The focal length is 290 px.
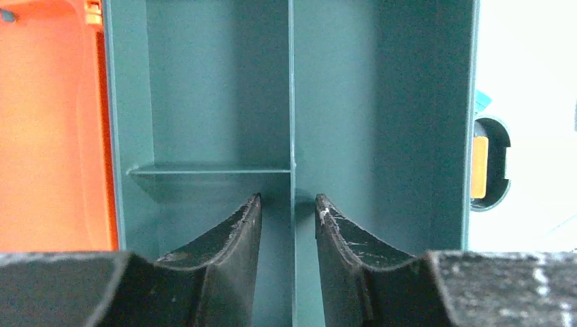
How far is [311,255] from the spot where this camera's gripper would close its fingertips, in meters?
0.034

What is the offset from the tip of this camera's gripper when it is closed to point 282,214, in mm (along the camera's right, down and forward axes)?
(-3, 8, 4)

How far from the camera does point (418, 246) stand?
148 mm

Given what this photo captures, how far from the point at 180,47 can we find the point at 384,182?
125 mm

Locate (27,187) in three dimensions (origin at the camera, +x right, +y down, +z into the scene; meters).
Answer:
(-0.161, 0.015, 0.177)

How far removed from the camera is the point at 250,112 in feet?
0.491

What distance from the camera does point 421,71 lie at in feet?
0.468

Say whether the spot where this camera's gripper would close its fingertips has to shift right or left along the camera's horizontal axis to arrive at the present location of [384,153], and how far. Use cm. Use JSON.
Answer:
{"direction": "right", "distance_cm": 5.0}

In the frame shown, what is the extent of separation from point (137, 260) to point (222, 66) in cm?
12.7

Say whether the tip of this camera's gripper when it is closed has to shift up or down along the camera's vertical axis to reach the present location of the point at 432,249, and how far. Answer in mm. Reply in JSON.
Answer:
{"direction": "down", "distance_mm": 23}

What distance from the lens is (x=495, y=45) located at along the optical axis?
0.799 feet

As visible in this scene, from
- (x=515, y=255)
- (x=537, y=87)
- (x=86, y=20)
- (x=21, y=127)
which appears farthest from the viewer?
(x=537, y=87)

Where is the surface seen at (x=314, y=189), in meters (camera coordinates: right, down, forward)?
(0.013, 0.013, 0.154)

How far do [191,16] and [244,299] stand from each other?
134 millimetres

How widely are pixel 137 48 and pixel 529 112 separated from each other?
0.301 meters

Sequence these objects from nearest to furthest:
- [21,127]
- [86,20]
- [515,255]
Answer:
1. [515,255]
2. [86,20]
3. [21,127]

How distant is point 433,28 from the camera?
0.140 meters

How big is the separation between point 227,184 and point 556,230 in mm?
294

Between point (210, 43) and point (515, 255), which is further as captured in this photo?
point (210, 43)

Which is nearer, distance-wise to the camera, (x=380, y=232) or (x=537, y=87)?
(x=380, y=232)

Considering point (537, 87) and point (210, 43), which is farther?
point (537, 87)

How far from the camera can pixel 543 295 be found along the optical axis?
3.1 cm

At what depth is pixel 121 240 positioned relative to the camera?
13.7cm

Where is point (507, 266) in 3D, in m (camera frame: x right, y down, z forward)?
(0.025, 0.012, 0.033)

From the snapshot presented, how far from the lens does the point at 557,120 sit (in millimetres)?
250

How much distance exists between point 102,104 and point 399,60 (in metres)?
0.143

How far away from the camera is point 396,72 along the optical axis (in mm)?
145
